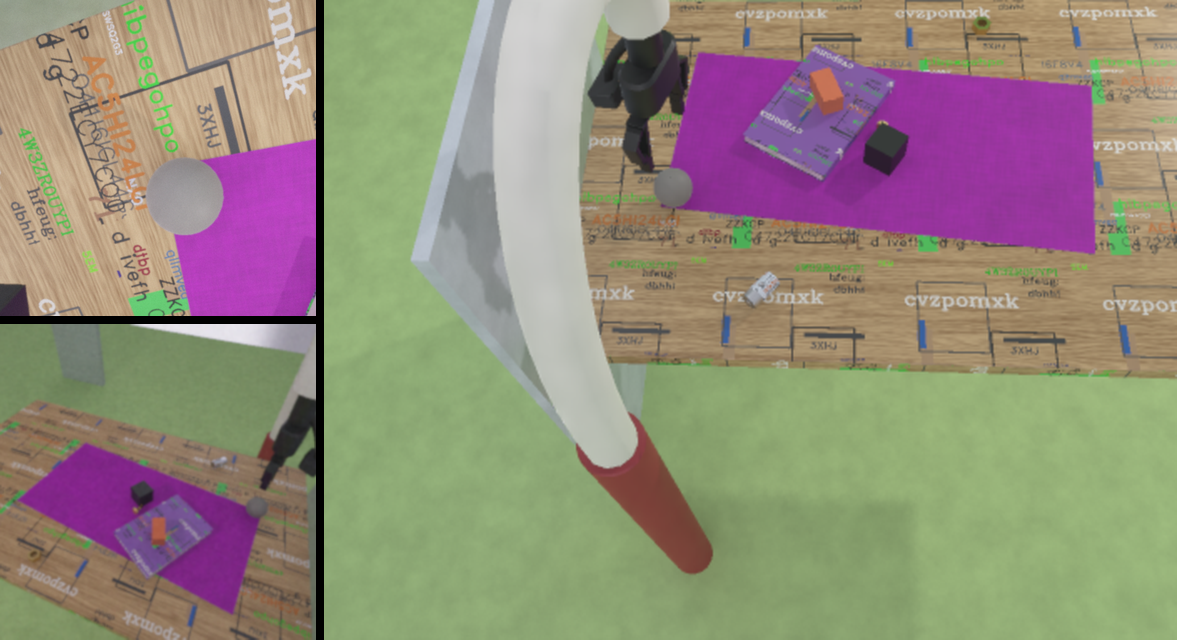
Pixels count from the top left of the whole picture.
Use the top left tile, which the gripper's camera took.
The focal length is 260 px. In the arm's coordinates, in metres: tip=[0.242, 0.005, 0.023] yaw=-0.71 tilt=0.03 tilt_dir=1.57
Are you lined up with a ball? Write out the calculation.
Ball: pixel (184, 196)
Going straight down, the gripper lands at: (181, 214)
Error right in the picture ≈ 0.002 m
Error up in the picture ≈ 0.011 m
Picture right, in the arm's axes = (cos(yaw), sin(yaw)) = (cos(-0.71), sin(-0.71)) = (0.758, -0.652)
Picture up, in the arm's axes = (-sin(yaw), cos(yaw)) = (0.652, 0.758)
Move = error right * picture right + error up * picture up = 0.002 * (0.758, -0.652) + 0.011 * (0.652, 0.758) = (0.009, 0.007) m
Target = tip + move = (0.242, 0.005) + (0.009, 0.007) = (0.251, 0.012) m
Length of the move = sqrt(0.009^2 + 0.007^2) = 0.011 m
Lined up (within 0.02 m)? 0.011 < 0.02, so yes
